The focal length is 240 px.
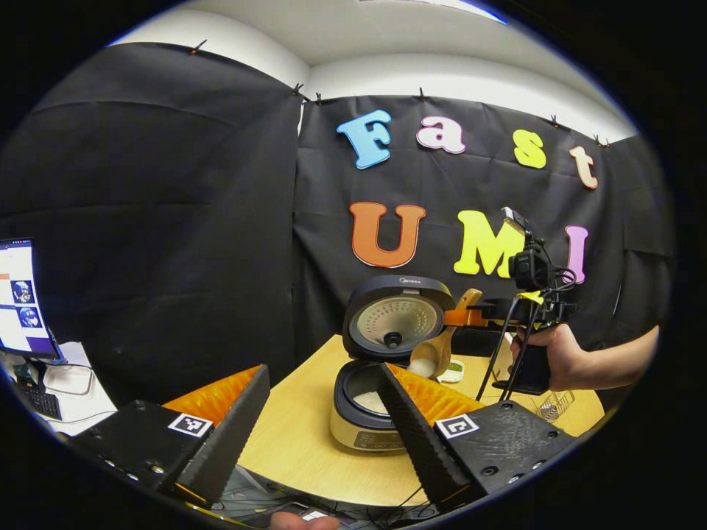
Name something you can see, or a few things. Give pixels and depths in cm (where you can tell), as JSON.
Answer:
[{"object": "rice cooker", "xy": [389, 346], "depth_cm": 47.1}, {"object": "bench", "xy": [297, 449]}]

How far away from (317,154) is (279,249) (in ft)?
1.700

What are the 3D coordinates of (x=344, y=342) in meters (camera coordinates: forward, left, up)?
(0.464, 0.017, -0.183)

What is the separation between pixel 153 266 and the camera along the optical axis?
48.5cm

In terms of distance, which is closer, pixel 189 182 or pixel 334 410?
pixel 334 410

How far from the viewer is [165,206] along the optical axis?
49.1 centimetres

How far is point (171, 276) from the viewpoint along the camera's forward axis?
0.537 m

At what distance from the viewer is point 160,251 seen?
501mm

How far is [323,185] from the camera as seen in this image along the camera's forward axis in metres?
0.961

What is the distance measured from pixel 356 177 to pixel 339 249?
366mm

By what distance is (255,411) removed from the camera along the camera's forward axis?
0.326 ft

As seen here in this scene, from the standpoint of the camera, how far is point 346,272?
971 millimetres

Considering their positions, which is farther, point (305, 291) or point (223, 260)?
point (305, 291)

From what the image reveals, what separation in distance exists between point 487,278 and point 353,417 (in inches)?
31.94

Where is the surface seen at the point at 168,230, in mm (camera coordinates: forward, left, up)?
(513, 524, 117)

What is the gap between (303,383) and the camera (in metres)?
0.549

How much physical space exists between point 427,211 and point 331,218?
403 millimetres

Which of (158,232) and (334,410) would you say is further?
(158,232)
